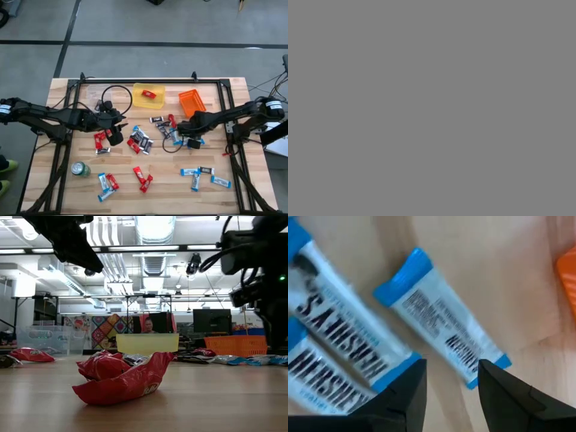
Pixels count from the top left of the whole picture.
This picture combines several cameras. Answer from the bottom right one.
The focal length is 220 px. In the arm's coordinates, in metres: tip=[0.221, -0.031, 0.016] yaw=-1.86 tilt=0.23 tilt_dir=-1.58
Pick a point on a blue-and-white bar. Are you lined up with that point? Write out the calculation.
Blue-and-white bar: pixel (438, 332)
Spot straight below the gripper: (446, 355)
Error right in the image ≈ -0.006 m
Error up in the image ≈ 0.015 m
Image right, in the arm's axes = (cos(yaw), sin(yaw)) = (cos(-1.86), sin(-1.86)) = (-0.285, -0.958)
Image up, in the arm's axes = (-sin(yaw), cos(yaw)) = (0.958, -0.285)
Move = error right × image right + error up × image up = -0.006 × (-0.285, -0.958) + 0.015 × (0.958, -0.285) = (0.016, 0.001) m
Goal = tip + move = (0.221, -0.031) + (0.016, 0.001) = (0.237, -0.030) m
Length of the move = √(0.016² + 0.001²) = 0.016 m
Lined up (within 0.02 m)? 0.016 < 0.02, so yes
